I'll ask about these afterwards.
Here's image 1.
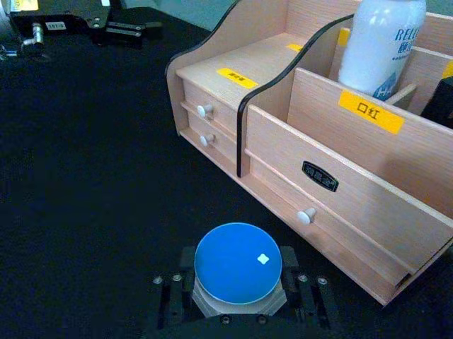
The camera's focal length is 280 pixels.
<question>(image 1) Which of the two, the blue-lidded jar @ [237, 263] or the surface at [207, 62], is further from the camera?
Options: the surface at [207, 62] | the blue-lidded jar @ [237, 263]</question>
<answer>the surface at [207, 62]</answer>
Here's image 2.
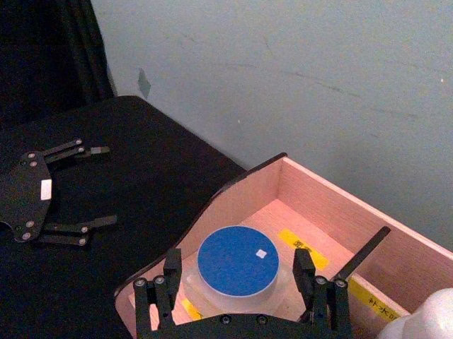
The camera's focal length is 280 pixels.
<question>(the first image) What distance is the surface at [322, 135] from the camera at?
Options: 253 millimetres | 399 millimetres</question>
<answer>253 millimetres</answer>
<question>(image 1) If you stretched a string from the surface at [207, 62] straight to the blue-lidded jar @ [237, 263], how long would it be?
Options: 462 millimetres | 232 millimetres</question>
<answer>232 millimetres</answer>
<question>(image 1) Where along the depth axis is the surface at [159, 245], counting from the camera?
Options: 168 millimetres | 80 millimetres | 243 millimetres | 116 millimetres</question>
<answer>243 millimetres</answer>
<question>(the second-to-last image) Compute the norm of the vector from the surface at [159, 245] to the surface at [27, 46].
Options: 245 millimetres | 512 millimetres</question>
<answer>245 millimetres</answer>
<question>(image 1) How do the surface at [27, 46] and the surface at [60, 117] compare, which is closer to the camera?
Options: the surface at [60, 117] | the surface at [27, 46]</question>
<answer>the surface at [27, 46]</answer>
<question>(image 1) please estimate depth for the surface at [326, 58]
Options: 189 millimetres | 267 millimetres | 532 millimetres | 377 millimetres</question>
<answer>267 millimetres</answer>
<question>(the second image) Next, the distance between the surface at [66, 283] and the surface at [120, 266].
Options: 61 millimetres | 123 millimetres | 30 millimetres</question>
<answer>61 millimetres</answer>
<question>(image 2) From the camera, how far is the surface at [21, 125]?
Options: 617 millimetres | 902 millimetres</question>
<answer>617 millimetres</answer>
